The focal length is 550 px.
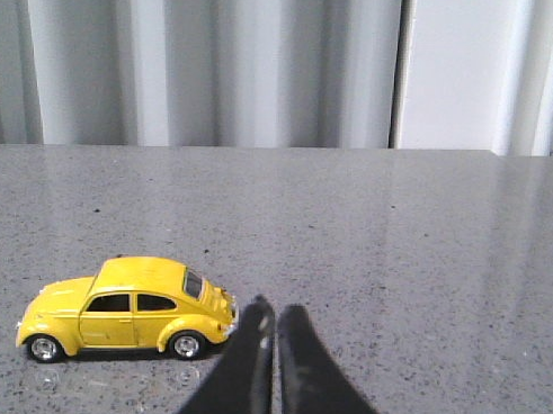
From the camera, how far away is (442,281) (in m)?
0.361

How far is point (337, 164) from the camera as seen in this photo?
23.67 inches

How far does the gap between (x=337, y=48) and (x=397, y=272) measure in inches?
14.12

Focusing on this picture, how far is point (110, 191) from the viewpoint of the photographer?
50.4 cm

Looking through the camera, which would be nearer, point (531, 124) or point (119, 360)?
point (119, 360)

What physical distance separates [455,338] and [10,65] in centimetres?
58.5

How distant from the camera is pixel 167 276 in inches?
11.16

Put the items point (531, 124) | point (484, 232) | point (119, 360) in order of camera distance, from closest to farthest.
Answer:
point (119, 360)
point (484, 232)
point (531, 124)

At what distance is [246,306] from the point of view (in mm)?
324

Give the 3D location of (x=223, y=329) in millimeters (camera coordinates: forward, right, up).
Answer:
(284, -27, -62)

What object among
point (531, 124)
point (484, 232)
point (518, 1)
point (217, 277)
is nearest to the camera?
point (217, 277)

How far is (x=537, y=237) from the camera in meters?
0.431

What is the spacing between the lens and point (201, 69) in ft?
2.138

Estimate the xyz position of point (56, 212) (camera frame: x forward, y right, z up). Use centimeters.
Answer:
(45.8, -18.1, -0.4)

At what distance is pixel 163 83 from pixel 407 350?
455 millimetres

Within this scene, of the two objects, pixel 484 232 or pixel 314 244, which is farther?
pixel 484 232

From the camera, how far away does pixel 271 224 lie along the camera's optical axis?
0.443 meters

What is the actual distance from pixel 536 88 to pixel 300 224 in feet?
1.230

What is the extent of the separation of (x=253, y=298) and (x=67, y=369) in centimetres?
11.1

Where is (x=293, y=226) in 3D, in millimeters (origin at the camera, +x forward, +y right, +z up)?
(439, 13, -16)

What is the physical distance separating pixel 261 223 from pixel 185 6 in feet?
1.012

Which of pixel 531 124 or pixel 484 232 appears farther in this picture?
pixel 531 124

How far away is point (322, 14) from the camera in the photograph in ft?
2.079
